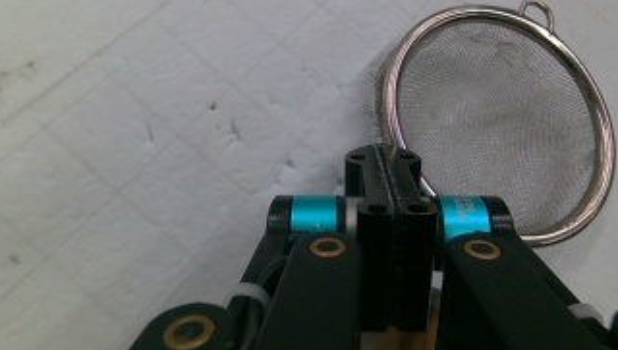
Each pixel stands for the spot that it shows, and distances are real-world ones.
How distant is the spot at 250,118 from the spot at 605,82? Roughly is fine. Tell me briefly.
Close to 5 in.
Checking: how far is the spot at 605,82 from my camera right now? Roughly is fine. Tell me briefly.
The spot at 605,82 sits about 5 in away.
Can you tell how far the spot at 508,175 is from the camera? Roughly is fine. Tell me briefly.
Roughly 5 in.
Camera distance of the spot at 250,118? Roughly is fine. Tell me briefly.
Estimated at 4 in.
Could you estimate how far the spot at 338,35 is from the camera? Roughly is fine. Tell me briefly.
Roughly 5 in.
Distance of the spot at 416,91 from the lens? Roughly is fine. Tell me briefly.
It's 4 in away.
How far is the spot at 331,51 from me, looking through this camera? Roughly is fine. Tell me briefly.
About 5 in from the camera.
